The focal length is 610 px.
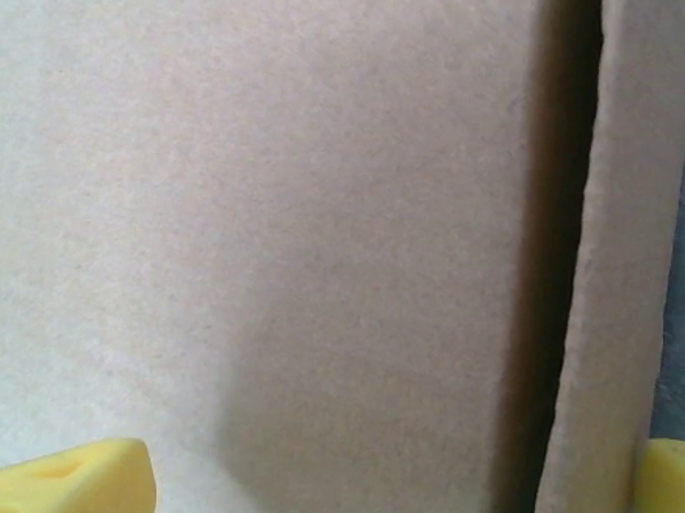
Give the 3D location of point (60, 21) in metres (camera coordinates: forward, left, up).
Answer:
(0.158, 0.071, 0.060)

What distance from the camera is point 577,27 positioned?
0.260 feet

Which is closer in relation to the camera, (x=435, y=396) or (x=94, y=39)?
(x=435, y=396)

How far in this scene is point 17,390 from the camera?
0.18 metres

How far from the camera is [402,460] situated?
0.301ft

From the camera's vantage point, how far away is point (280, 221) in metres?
0.11

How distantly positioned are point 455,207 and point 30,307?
0.13 meters

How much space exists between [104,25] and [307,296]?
0.290 ft

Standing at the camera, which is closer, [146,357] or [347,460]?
[347,460]

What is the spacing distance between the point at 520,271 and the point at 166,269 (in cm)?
7.8

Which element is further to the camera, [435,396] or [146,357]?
[146,357]

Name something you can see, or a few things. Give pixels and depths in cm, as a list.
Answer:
- lid (246,215): 11.4 cm
- side wall (635,229): 8.4 cm

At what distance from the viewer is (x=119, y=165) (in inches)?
5.55

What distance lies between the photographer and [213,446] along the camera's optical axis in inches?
4.71

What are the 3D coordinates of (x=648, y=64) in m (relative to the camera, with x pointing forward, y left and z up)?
(0.081, -0.042, 0.027)

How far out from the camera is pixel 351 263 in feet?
0.32

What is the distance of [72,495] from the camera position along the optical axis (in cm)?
7.7

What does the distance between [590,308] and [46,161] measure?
5.61 inches
